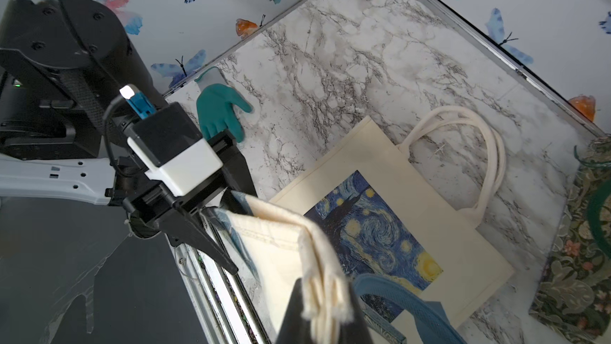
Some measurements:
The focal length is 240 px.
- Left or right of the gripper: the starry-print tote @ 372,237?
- right
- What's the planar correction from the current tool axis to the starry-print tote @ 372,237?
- right by 10.4 centimeters / down by 24.2 centimeters
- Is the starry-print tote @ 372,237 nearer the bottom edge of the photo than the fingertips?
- no
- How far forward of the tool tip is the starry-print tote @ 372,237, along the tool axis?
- about 28.2 centimeters
